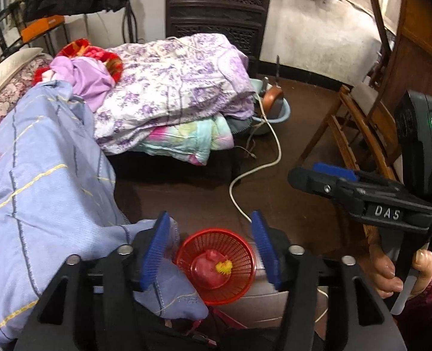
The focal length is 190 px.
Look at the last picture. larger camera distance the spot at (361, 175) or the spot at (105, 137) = the spot at (105, 137)
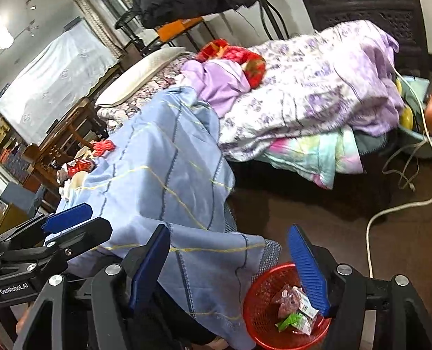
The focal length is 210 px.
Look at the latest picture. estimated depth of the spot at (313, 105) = 388 mm
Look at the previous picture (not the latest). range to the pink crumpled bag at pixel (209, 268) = 563 mm
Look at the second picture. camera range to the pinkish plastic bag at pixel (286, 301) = 458 mm
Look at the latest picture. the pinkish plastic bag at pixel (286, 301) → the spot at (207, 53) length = 1209 mm
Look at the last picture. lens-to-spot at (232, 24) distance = 1264 mm
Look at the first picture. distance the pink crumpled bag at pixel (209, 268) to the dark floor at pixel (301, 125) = 949 mm
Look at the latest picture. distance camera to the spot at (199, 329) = 366 mm
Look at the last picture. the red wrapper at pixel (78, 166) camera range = 527 mm
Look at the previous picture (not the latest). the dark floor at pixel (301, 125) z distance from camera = 1034 mm
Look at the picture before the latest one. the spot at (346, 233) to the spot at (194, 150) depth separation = 154 mm
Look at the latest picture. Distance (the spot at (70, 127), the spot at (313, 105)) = 1395 mm
